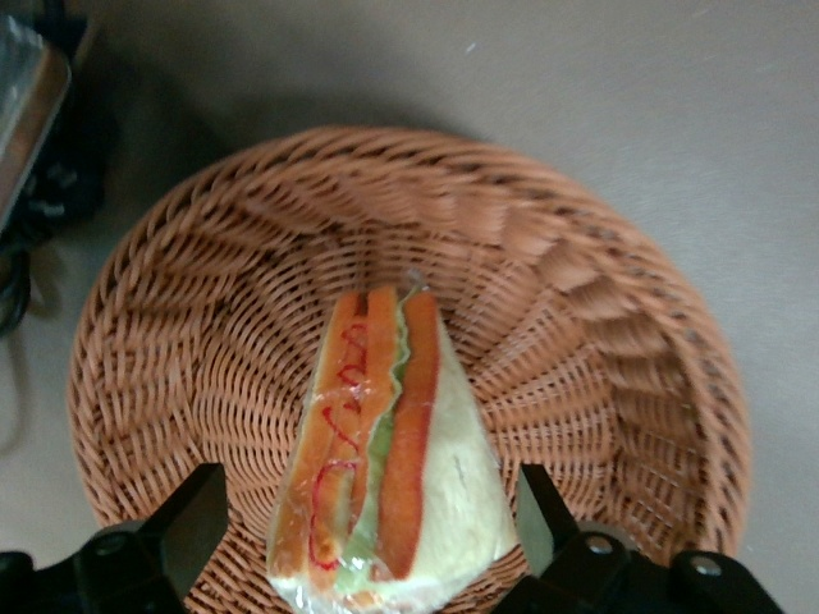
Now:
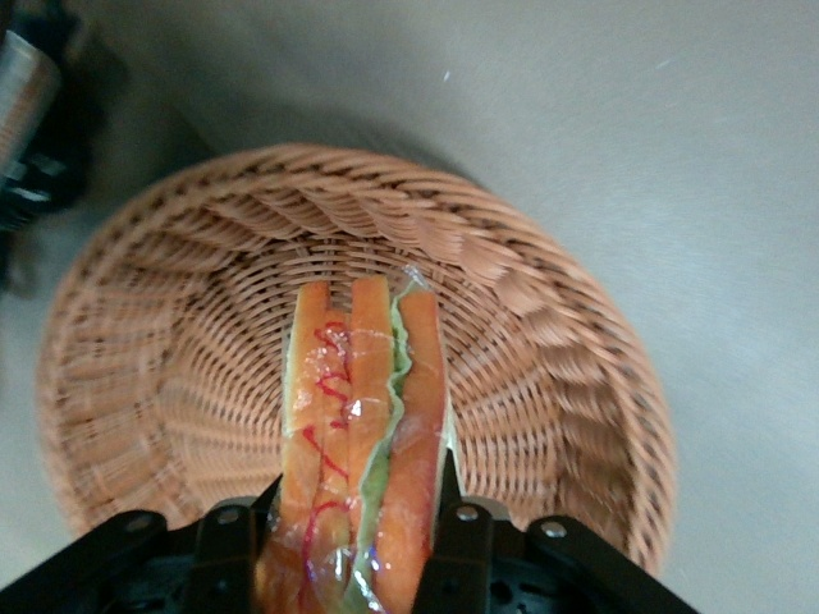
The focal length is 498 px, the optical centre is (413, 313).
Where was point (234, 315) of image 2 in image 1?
[266, 317]
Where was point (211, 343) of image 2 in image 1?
[243, 348]
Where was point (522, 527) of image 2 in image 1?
[579, 518]
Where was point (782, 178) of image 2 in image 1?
out of view
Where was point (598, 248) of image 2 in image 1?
[640, 215]
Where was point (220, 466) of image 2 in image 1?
[261, 474]
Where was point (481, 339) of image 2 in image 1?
[526, 320]
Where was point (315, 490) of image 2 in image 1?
moved
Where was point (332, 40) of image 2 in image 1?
[347, 21]
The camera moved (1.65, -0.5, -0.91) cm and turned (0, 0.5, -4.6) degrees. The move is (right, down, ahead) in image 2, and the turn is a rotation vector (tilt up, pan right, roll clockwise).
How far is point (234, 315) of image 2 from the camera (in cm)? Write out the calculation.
In image 1: (266, 317)
Lens distortion: small
Corrected for the turn = (266, 317) rotated by (0, -0.5, 4.6) degrees = (261, 305)
Shift in x = 261 - 234 = 27 px
Pixels from centre = 261 - 413 = -152 px
Depth = (focal length · move right - pixels from centre · move ahead) / shift = (498 · 1.65 - (-152) · (-0.91)) / 27 = (821.7 - 138.32) / 27 = 683.38 / 27 = 25.3 cm
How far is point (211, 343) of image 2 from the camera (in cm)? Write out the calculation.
In image 1: (243, 348)
Lens distortion: small
Corrected for the turn = (243, 348) rotated by (0, -0.5, 4.6) degrees = (236, 334)
Shift in x = 236 - 211 = 25 px
Pixels from centre = 236 - 413 = -177 px
Depth = (focal length · move right - pixels from centre · move ahead) / shift = (498 · 1.65 - (-177) · (-0.91)) / 25 = (821.7 - 161.07) / 25 = 660.63 / 25 = 26.4 cm
